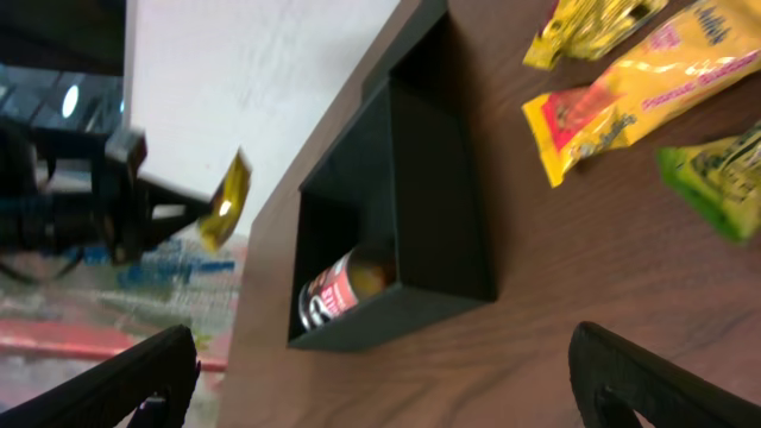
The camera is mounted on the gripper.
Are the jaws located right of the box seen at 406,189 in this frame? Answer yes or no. No.
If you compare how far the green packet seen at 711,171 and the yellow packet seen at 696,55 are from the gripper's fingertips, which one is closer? green packet
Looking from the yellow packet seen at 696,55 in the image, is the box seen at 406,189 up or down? down
